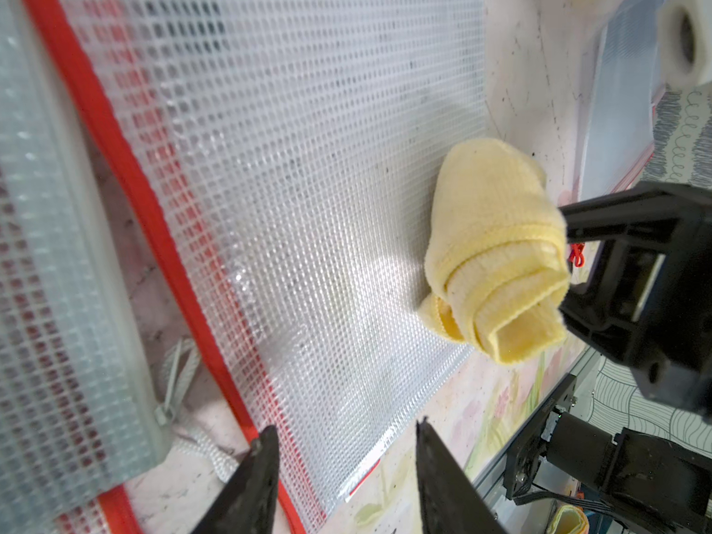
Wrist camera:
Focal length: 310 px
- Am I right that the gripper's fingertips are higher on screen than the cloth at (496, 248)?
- No.
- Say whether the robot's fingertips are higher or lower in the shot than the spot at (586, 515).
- Higher.
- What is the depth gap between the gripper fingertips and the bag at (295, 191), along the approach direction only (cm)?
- 4.0 cm.
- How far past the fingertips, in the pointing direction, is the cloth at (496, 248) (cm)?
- 3.7 cm.
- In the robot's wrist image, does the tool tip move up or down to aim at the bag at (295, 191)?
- Up.
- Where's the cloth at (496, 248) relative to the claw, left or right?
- Right.
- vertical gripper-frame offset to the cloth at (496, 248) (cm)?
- 4.5 cm up.
